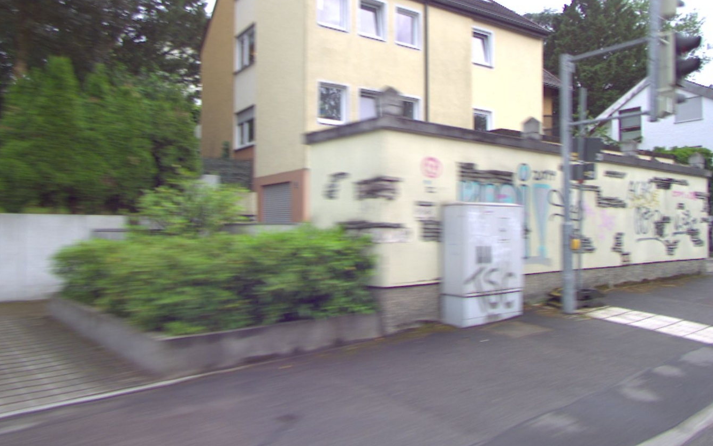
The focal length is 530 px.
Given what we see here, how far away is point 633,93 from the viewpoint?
34.1m

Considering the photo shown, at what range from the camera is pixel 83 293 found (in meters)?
6.53

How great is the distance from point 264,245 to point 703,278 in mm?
9698

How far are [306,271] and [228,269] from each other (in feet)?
2.61

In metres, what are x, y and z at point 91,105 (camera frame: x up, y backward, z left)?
(2.15, -9.76, 5.06)

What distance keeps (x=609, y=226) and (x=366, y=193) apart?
202 inches

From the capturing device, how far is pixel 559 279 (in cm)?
822

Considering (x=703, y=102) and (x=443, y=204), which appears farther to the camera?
(x=703, y=102)

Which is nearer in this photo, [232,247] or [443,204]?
[232,247]

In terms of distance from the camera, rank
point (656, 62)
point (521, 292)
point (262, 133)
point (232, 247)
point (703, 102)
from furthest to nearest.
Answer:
point (703, 102) > point (262, 133) > point (521, 292) > point (656, 62) > point (232, 247)

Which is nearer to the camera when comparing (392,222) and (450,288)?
(392,222)

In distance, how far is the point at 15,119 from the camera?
9066 mm

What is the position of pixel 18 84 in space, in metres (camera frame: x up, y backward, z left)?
(2.43, -9.24, 6.19)

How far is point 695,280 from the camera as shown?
1064cm

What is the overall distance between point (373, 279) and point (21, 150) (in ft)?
22.5

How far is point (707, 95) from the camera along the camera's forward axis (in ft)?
101

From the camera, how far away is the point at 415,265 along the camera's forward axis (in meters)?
6.42

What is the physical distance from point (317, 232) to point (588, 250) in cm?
487

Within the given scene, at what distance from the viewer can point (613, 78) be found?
161 feet

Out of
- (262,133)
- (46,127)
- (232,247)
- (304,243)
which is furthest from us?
(262,133)

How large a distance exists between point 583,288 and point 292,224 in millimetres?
4153

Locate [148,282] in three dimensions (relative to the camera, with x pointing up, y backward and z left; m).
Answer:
(-0.53, -4.81, 1.93)

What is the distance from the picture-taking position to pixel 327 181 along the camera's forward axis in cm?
696
